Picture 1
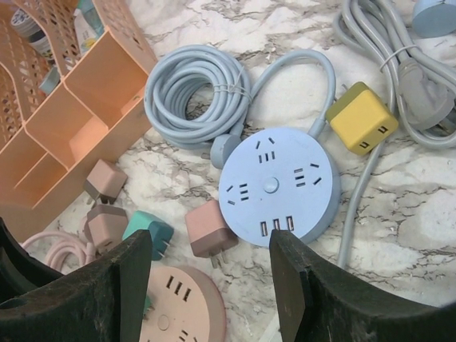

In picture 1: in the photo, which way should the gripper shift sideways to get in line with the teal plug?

left

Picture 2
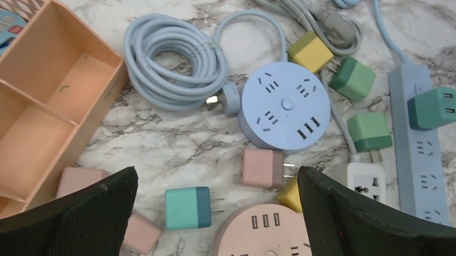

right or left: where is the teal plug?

right

